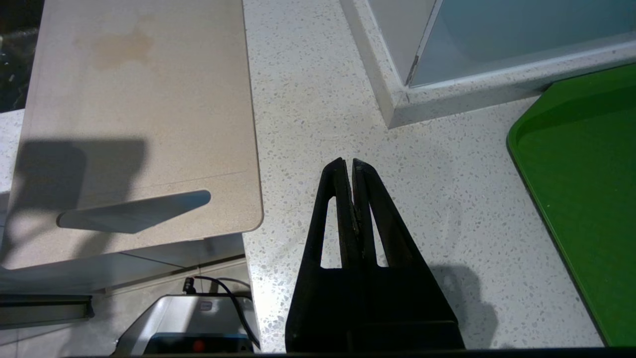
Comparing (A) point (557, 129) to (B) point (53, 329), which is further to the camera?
(B) point (53, 329)

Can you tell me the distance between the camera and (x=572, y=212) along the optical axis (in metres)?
0.34

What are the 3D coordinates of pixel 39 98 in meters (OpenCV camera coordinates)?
(-0.341, -0.099, 0.387)

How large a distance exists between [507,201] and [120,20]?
53.0 centimetres

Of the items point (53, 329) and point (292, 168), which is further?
point (53, 329)

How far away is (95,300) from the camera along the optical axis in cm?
115.9

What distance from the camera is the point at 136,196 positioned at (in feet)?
1.15

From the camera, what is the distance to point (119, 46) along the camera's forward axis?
0.41 m

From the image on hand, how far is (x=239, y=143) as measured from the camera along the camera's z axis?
371mm

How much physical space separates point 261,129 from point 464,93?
227mm

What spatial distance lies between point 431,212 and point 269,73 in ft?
0.84

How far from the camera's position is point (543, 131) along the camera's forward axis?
0.38 m

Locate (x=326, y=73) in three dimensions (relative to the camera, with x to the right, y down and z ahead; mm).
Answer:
(8, -133, 402)

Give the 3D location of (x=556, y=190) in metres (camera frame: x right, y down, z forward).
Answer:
(0.260, 0.012, 0.348)

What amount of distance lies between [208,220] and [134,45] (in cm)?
25.5

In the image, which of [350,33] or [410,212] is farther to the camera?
[350,33]

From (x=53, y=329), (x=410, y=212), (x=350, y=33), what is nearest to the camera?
(x=410, y=212)

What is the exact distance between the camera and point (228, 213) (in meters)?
0.34

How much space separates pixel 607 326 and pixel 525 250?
92mm

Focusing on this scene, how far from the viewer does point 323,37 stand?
0.42 meters

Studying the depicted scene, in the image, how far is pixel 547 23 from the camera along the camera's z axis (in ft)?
0.96

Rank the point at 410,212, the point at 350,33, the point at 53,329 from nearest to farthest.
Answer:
the point at 410,212, the point at 350,33, the point at 53,329

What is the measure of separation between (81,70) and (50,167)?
0.427 feet
